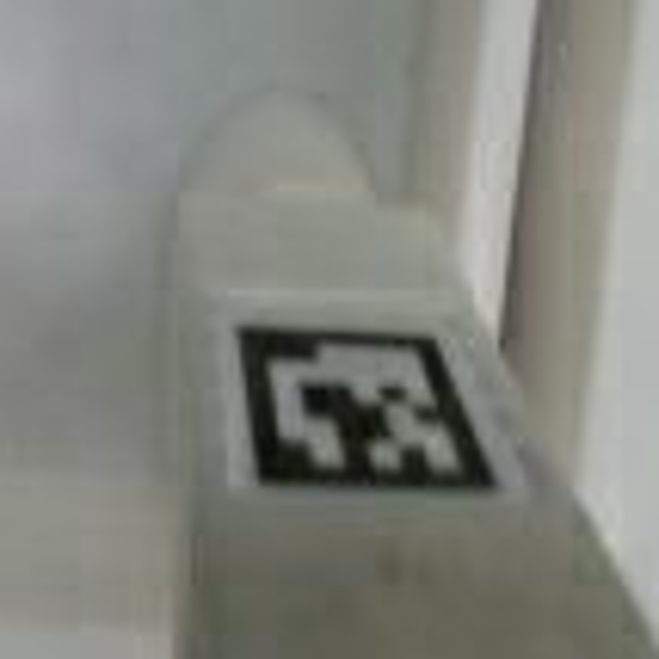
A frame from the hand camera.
Input: I need to know if pixel 335,95 is closer than 10 centimeters to the camera.
a. Yes
b. No
Output: b
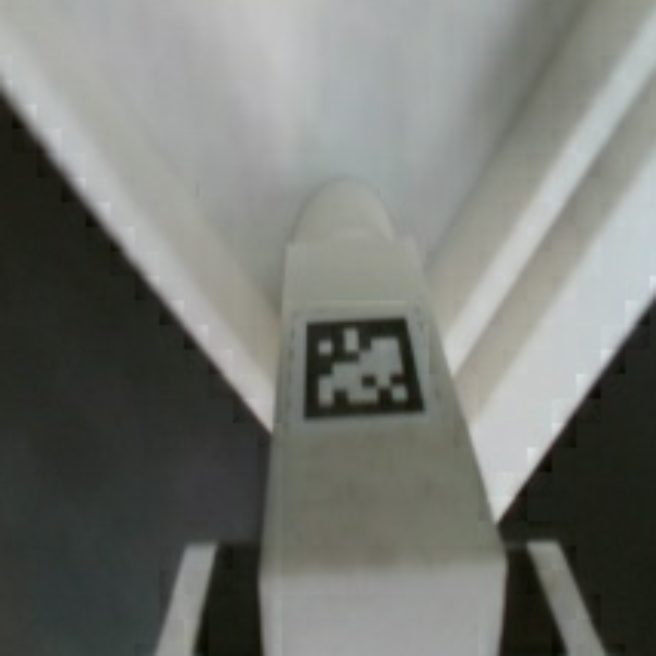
Input: I need to know if pixel 326,228 is closer than 6 centimeters to the camera.
a. Yes
b. No
Output: b
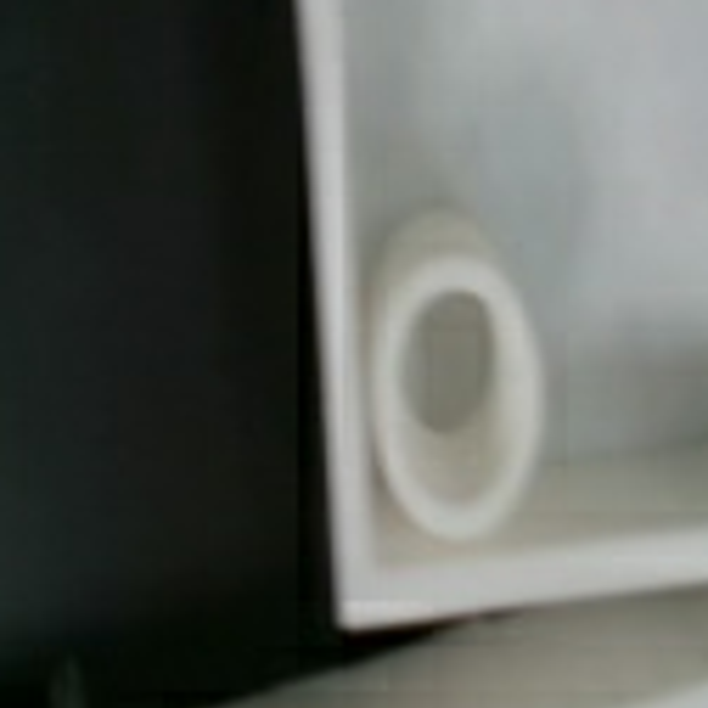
Input: I need to know if pixel 126,306 is closer than 46 centimeters to the camera.
a. Yes
b. No
Output: a
